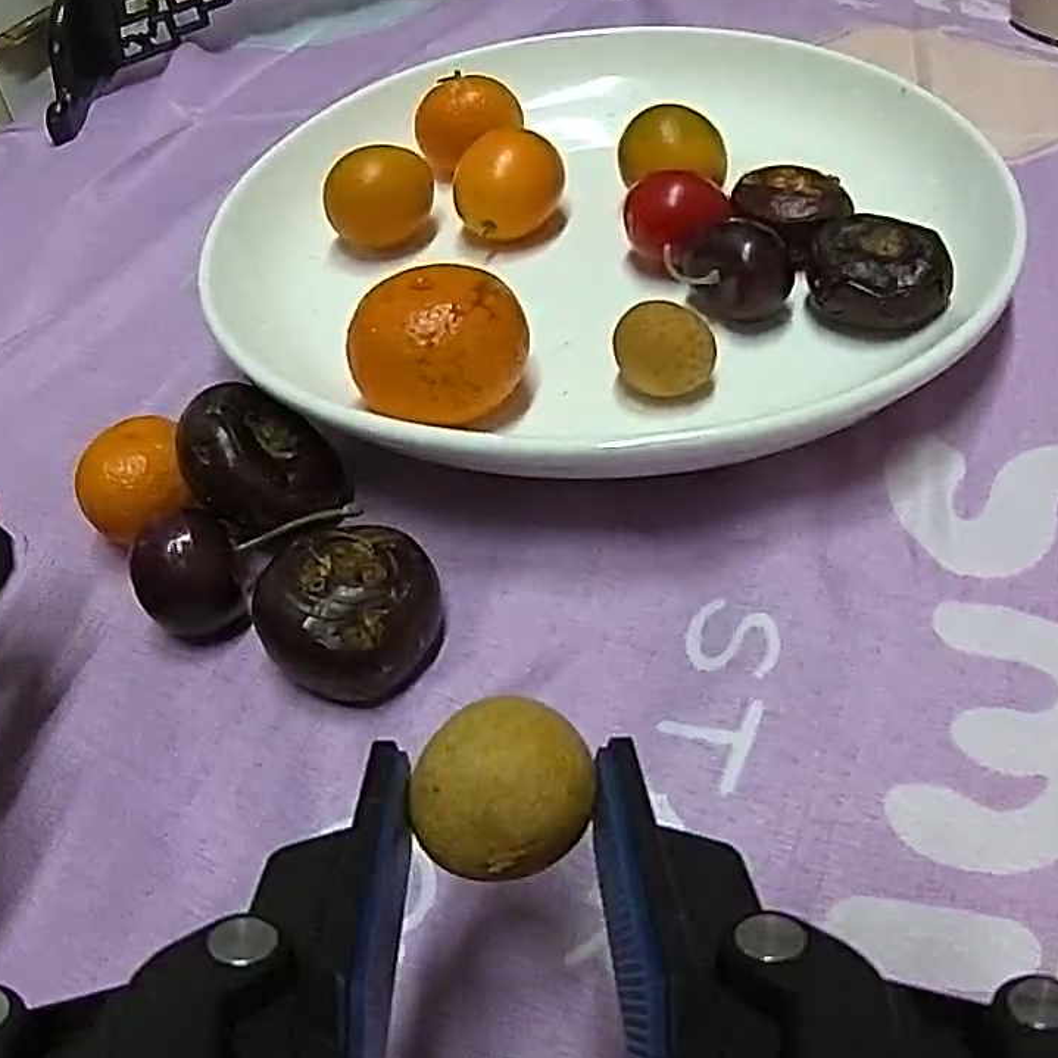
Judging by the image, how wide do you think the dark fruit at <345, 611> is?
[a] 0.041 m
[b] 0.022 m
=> [a]
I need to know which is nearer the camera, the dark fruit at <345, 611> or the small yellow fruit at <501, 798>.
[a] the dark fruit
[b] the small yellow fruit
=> [b]
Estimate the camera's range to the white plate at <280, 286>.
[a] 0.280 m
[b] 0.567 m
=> [a]
